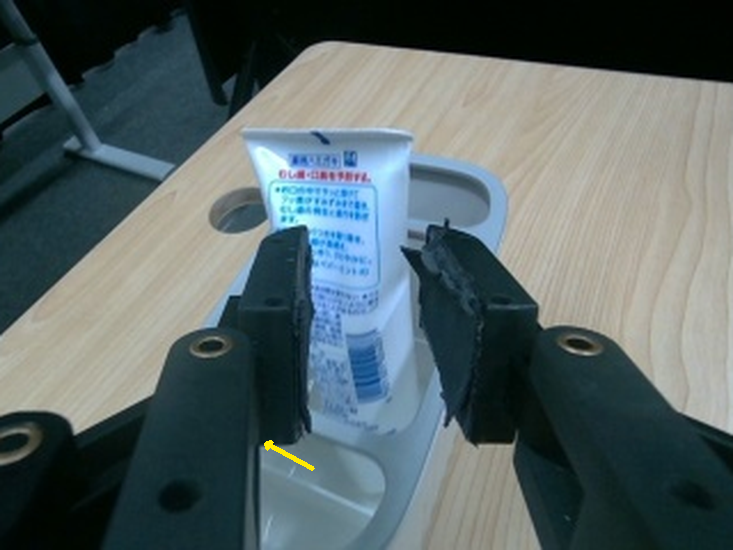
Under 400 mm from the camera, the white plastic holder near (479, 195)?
yes
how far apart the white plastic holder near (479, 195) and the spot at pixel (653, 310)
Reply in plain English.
~151 mm
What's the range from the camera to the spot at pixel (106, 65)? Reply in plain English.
Around 1884 mm.
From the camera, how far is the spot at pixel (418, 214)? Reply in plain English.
Close to 203 mm.
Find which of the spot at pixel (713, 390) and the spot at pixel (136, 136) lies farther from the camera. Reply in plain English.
It's the spot at pixel (136, 136).
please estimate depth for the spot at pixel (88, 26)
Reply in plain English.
1755 mm, roughly.
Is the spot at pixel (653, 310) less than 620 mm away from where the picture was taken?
yes
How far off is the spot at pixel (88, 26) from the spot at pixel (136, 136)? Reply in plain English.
About 605 mm apart.
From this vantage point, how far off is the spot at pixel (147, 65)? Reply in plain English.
Estimated at 1857 mm.
